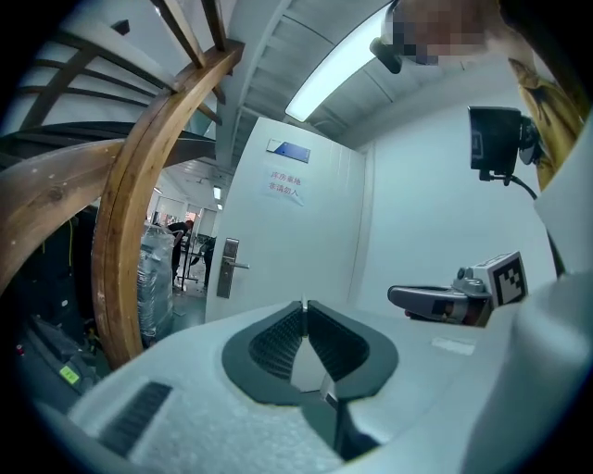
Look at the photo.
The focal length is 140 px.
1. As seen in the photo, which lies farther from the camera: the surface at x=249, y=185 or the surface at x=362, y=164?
The surface at x=362, y=164
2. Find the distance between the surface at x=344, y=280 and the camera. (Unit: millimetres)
Around 897 millimeters
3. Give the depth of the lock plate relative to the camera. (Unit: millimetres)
Around 699 millimeters
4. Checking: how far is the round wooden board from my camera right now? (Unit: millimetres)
I can't tell, because I don't see any round wooden board.
